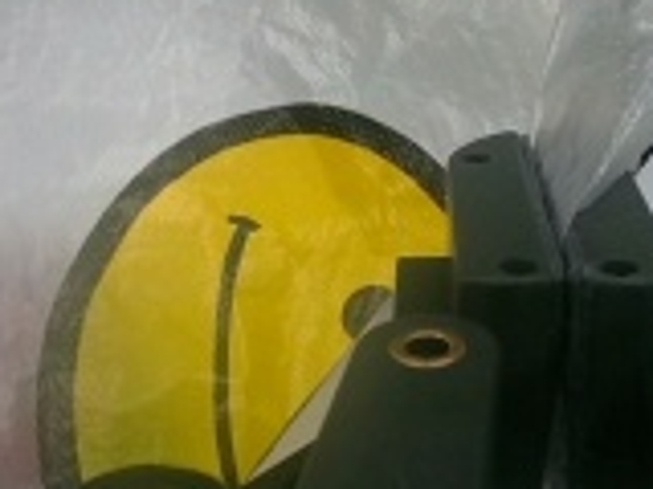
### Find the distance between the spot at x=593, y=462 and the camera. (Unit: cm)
From where the picture was taken, the spot at x=593, y=462 is about 9 cm away.

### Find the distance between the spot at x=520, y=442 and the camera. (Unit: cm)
From where the picture was taken, the spot at x=520, y=442 is about 9 cm away.

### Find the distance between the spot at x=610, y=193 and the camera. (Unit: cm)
From where the picture was taken, the spot at x=610, y=193 is about 11 cm away.

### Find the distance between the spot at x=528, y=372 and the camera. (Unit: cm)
From where the picture was taken, the spot at x=528, y=372 is about 9 cm away.

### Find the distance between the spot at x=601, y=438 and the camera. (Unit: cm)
From where the picture was taken, the spot at x=601, y=438 is about 9 cm away.

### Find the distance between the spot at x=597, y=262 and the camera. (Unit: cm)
From where the picture was taken, the spot at x=597, y=262 is about 9 cm away.

